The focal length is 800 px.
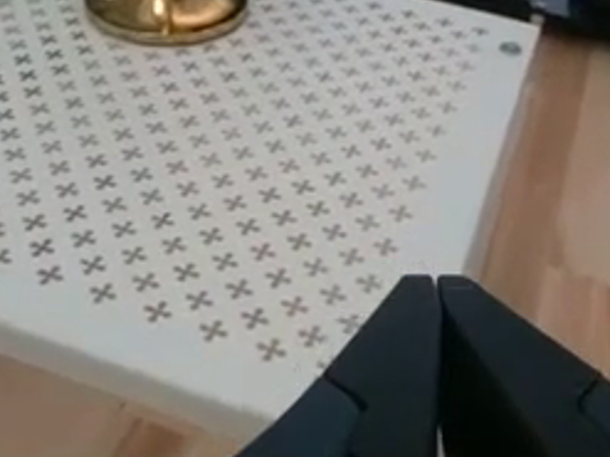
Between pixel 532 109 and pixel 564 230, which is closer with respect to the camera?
pixel 564 230

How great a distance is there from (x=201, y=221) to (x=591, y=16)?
1.747 ft

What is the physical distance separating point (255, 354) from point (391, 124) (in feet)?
0.37

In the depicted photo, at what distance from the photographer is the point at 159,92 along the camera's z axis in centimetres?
29.3

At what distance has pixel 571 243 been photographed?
478mm

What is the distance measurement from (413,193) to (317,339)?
2.72 inches

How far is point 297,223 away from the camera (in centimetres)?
24.4

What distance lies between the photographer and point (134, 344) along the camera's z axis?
0.21 m

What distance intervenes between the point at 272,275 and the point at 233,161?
5.4 cm

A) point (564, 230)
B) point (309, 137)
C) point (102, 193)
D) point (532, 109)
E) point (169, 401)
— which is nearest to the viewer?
point (169, 401)

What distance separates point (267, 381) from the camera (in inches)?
7.88

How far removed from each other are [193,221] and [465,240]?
8.2cm

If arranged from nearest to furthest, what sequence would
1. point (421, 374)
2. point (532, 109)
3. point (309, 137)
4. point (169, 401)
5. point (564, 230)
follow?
point (421, 374), point (169, 401), point (309, 137), point (564, 230), point (532, 109)

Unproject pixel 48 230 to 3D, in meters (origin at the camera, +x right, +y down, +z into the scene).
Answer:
(-0.073, 0.000, 0.235)

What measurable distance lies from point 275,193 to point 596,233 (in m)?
0.30

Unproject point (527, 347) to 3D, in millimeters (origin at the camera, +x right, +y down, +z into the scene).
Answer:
(23, 12, 81)

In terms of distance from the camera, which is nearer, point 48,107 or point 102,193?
point 102,193

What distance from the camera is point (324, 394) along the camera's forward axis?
7.2cm

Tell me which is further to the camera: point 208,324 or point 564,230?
point 564,230

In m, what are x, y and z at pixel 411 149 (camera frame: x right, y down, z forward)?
(0.037, -0.028, 0.276)

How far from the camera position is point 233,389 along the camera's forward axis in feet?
0.65

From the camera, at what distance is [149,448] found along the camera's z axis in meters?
0.36

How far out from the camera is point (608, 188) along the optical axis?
519 mm
